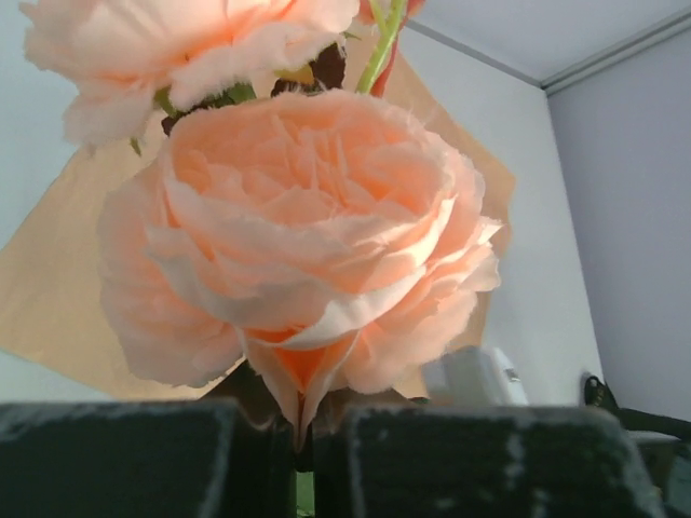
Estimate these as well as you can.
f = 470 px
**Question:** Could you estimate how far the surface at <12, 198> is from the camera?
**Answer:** 32.4cm

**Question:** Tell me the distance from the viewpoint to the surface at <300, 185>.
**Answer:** 8.9cm

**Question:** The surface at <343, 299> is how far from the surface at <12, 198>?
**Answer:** 34.8cm

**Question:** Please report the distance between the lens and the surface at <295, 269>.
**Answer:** 8.3cm

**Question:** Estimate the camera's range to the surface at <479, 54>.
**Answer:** 81.8cm

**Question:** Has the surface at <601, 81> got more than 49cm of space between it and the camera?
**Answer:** yes

